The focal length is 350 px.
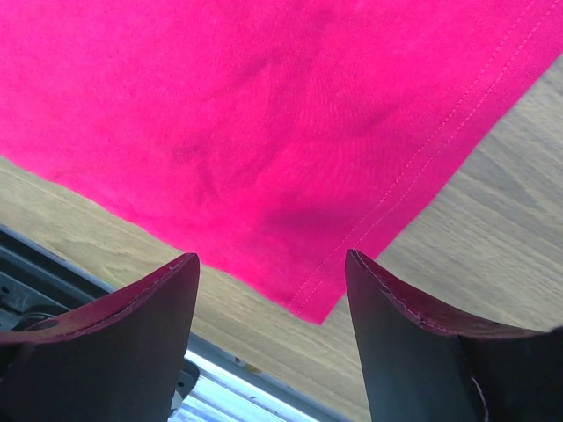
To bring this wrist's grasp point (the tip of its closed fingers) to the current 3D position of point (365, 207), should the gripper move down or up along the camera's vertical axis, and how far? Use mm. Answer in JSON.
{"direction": "up", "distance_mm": 22}

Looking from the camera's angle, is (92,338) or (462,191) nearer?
(92,338)

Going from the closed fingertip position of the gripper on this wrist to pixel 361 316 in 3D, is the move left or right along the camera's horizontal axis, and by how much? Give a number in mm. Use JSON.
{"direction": "right", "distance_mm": 32}

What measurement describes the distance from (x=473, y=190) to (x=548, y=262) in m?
0.060

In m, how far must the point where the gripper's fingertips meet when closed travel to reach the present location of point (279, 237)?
0.049

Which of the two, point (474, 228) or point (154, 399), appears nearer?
point (154, 399)

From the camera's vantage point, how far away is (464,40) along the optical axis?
140 mm

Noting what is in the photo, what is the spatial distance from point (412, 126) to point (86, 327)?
0.483 ft

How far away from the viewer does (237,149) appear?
177mm

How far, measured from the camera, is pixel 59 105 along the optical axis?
180mm

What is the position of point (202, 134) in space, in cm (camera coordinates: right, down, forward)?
(-4.1, -4.0, 17.6)

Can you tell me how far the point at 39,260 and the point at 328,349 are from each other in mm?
207

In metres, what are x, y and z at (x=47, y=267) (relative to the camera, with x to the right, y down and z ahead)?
(-0.164, 0.038, 0.239)

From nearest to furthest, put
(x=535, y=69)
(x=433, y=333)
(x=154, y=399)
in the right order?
1. (x=433, y=333)
2. (x=154, y=399)
3. (x=535, y=69)

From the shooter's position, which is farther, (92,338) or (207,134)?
(207,134)

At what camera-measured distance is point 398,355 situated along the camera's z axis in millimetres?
82

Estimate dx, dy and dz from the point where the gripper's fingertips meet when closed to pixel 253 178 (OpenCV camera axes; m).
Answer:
(-0.010, -0.037, 0.034)

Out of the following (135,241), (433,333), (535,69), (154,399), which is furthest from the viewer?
(135,241)

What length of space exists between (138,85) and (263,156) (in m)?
0.070

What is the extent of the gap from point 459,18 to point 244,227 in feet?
0.458

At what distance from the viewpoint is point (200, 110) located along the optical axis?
0.170m

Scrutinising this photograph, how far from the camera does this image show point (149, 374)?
3.70 inches

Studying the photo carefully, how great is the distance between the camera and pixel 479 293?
0.195 metres

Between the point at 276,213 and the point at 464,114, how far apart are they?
0.102m

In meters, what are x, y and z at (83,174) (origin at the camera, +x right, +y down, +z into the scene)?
(-0.115, -0.022, 0.198)

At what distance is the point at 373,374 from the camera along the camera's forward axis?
0.106 metres

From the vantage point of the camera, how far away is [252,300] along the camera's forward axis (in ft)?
0.731
